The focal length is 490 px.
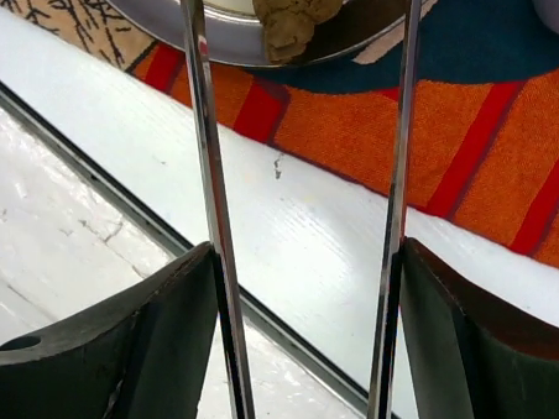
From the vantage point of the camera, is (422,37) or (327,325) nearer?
(422,37)

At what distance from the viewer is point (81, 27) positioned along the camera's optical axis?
0.269m

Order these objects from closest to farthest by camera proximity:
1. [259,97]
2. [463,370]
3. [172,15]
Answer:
[463,370] < [172,15] < [259,97]

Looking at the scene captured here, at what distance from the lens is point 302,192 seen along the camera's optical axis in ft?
0.940

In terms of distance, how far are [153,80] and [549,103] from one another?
0.714 ft

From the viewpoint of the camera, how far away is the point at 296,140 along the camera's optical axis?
0.273m

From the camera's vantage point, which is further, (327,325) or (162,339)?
(327,325)

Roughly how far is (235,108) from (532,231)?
0.602ft

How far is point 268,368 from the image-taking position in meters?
0.319

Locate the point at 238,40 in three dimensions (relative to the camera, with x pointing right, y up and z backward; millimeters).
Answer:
(-20, 85, -243)

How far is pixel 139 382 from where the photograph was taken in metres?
0.088

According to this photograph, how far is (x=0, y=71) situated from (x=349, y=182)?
208 millimetres

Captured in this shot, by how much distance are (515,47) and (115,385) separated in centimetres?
25.1

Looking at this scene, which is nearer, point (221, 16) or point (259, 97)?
point (221, 16)

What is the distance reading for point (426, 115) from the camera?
261 millimetres

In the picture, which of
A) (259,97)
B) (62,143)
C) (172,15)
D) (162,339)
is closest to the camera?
(162,339)

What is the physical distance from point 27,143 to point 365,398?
0.858ft

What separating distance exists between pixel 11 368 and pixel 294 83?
0.744 ft

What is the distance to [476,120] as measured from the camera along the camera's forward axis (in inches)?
10.16

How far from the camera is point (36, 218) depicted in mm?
307

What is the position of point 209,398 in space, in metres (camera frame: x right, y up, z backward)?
(-0.045, -0.123, -0.329)

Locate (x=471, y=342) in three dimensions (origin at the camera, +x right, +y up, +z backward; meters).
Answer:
(0.030, -0.021, -0.075)

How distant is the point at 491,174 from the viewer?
0.867 ft
